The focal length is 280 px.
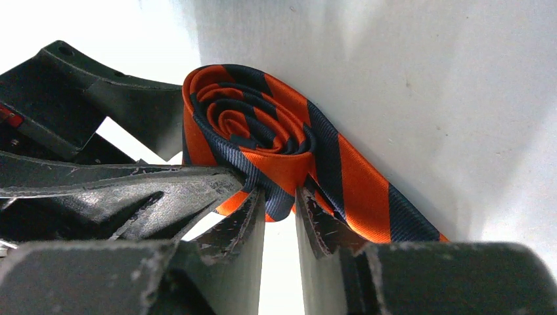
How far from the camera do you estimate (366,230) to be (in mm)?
123

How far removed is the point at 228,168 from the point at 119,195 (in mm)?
48

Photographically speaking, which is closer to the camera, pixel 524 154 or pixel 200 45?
pixel 524 154

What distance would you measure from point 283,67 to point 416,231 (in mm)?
106

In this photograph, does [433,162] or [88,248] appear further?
[433,162]

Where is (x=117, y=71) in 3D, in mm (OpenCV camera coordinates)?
(-109, -57, 187)

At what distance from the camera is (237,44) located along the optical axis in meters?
0.19

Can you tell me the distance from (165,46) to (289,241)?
220 mm

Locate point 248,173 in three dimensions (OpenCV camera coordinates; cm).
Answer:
(-1.5, 0.7, 13.0)

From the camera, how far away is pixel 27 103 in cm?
15.0

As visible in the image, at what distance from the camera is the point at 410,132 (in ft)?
0.37

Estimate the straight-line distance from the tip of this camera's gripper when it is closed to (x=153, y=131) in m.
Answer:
0.11

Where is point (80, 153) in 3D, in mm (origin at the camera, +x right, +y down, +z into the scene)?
(-123, -3, 171)

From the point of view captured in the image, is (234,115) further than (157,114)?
No

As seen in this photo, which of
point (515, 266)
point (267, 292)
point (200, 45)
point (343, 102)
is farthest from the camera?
point (267, 292)

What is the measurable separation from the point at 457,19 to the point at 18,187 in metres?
0.17

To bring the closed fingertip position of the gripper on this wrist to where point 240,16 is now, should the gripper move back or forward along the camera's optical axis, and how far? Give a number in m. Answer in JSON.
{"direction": "forward", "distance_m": 0.025}

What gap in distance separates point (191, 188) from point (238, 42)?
0.11 m

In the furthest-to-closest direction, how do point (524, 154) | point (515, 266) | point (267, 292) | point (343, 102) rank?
1. point (267, 292)
2. point (343, 102)
3. point (524, 154)
4. point (515, 266)

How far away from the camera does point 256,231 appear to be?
4.58 inches

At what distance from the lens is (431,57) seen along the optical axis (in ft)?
0.33

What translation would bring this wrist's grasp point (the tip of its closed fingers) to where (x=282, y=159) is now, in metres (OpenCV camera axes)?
(0.001, -0.017, -0.023)

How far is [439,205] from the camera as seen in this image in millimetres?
112

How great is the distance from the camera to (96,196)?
0.397ft

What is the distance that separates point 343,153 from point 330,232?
54 millimetres

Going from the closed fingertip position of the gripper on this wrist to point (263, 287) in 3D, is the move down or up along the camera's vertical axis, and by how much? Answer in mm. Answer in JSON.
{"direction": "down", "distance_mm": 99}

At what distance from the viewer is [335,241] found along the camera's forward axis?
78mm
